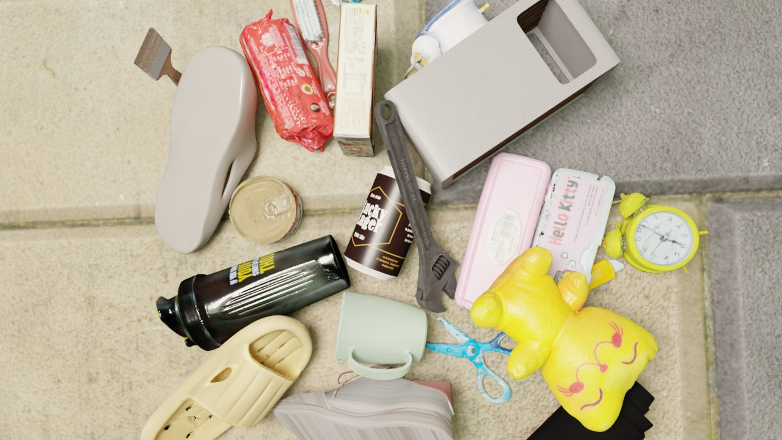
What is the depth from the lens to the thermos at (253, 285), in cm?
69.4
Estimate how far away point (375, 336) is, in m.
0.62
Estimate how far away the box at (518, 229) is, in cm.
67.4
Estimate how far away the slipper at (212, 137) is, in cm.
71.5
